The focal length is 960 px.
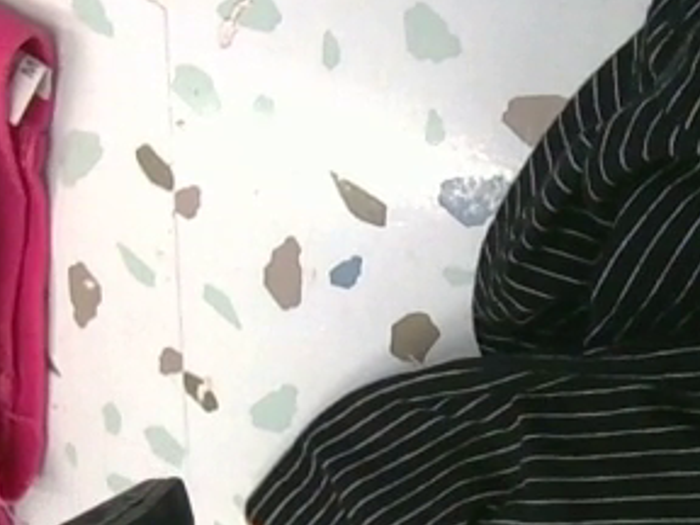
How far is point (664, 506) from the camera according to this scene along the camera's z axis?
0.633ft

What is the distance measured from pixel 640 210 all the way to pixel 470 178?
58 mm

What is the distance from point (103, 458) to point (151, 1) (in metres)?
0.15

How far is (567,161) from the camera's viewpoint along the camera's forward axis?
19.5cm

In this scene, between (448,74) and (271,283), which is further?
(271,283)

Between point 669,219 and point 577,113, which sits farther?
point 577,113

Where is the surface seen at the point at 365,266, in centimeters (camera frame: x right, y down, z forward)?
(0.5, 0.1, 25.0)

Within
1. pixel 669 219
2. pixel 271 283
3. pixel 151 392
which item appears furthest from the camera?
pixel 151 392

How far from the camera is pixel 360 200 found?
0.804 feet

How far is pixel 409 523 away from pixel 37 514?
0.546ft

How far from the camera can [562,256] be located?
20.4 cm

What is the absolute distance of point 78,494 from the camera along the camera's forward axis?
329mm

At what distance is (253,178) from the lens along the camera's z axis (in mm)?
258

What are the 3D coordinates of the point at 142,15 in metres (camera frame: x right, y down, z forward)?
(-0.052, -0.062, 0.259)

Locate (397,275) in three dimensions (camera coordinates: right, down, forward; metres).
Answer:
(0.013, 0.004, 0.247)

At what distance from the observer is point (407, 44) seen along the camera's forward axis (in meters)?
0.23

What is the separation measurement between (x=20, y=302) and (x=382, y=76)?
0.14 meters

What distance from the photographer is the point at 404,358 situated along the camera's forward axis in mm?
253

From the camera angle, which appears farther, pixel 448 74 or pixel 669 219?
pixel 448 74

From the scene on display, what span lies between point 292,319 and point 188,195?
43mm

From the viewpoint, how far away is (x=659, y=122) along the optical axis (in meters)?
0.17

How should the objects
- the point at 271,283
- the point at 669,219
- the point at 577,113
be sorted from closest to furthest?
the point at 669,219, the point at 577,113, the point at 271,283
